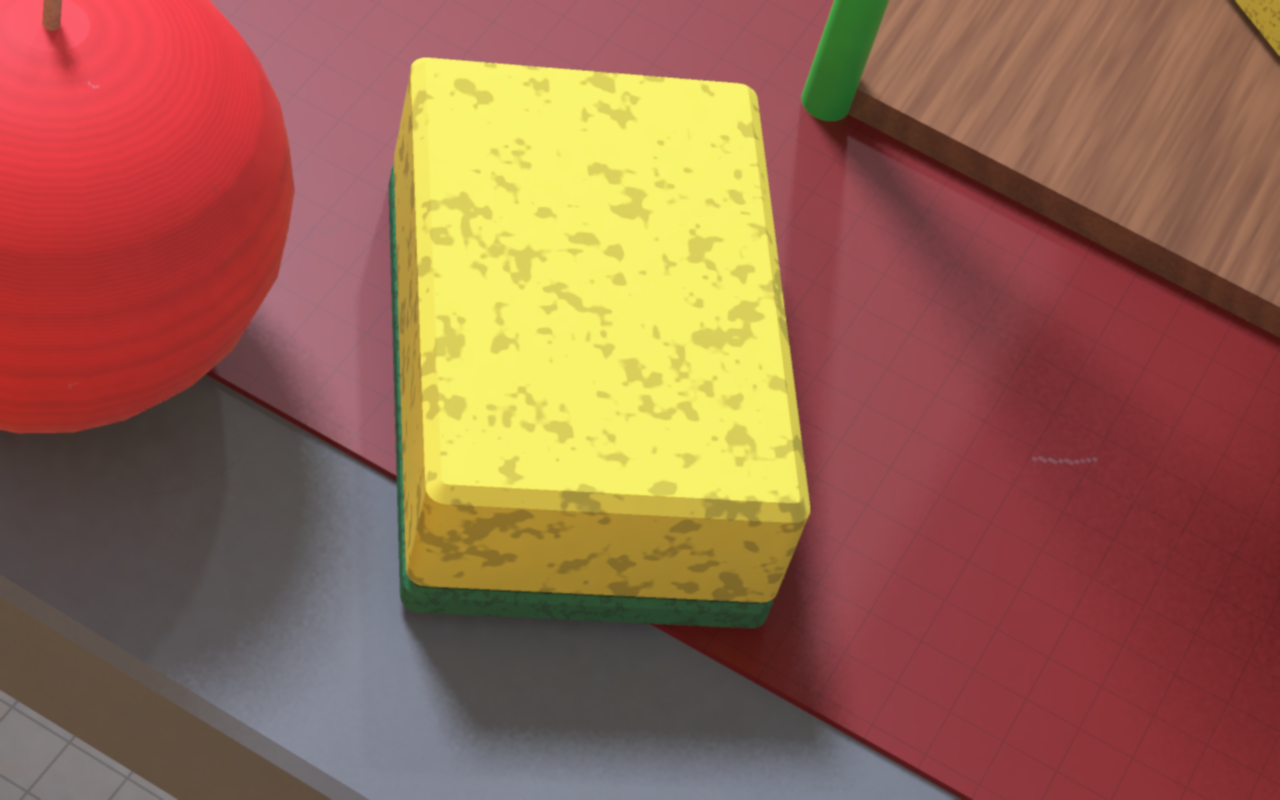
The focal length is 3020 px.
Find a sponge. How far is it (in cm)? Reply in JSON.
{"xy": [589, 350], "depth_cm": 43.8}
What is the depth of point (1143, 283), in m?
0.510
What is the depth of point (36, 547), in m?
0.438
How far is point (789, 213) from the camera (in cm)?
50.4
